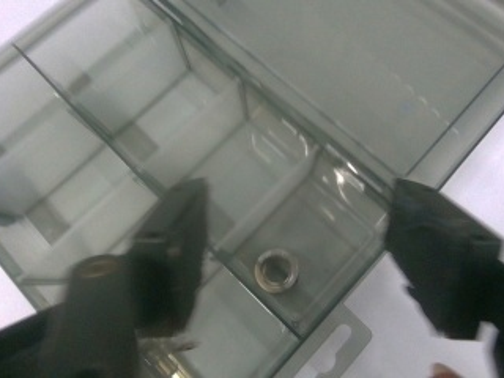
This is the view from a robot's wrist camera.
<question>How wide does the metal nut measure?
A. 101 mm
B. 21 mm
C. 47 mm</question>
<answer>B.</answer>
